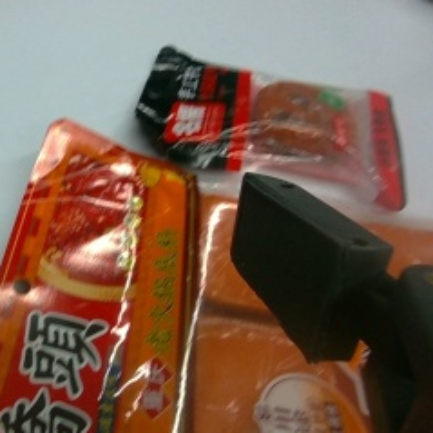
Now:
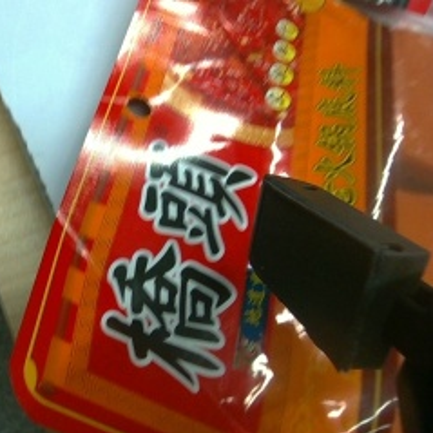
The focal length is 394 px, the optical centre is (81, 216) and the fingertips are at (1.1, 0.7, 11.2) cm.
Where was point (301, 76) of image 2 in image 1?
[143, 240]
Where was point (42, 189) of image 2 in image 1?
out of view
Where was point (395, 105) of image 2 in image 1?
[202, 259]
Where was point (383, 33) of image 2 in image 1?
[196, 199]
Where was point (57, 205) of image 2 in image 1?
out of view
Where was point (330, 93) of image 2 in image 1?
[161, 252]
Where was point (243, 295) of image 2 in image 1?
[96, 423]
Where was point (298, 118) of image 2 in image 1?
[140, 274]
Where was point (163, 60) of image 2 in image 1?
[40, 247]
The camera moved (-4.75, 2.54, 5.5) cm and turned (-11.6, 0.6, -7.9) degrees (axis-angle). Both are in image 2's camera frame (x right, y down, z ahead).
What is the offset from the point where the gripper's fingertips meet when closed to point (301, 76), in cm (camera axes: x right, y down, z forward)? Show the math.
Match in image 1: (143, 240)
Lens distortion: small
Without the rotation = (143, 240) rotated by (11.6, -0.6, 7.9) degrees = (141, 168)
Shift in x = 141 - 301 = -160 px
Pixels from centre = 141 - 81 = 60 px
Depth = (focal length * move right - pixels from centre * move ahead) / shift = (394 * (-4.75) - 60 * 5.5) / (-160) = (-1871.5 - 330) / (-160) = -2201.5 / (-160) = 13.8 cm
Right of the camera = (x - centre x) * depth / focal length = (301 - 81) * 13.8 / 394 = 7.7 cm
Down from the camera = (y - centre y) * depth / focal length = (76 - 216) * 13.8 / 394 = -4.9 cm
Offset = (right, down, depth) - fingertips = (7.7, -4.9, 13.8) - (1.1, 0.7, 11.2) = (6.6, -5.6, 2.6) cm
Would closing now pinch that exact spot? no
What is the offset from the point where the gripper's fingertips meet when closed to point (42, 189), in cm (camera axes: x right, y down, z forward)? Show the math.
Match in image 1: out of view, so can't triangulate
Depth: about 13.8 cm
Right of the camera = (x - centre x) * depth / focal length = (42 - 81) * 13.8 / 394 = -1.4 cm
Down from the camera = (y - centre y) * depth / focal length = (189 - 216) * 13.8 / 394 = -0.9 cm
Offset = (right, down, depth) - fingertips = (-1.4, -0.9, 13.8) - (1.1, 0.7, 11.2) = (-2.5, -1.6, 2.6) cm
Would closing now pinch that exact spot? no
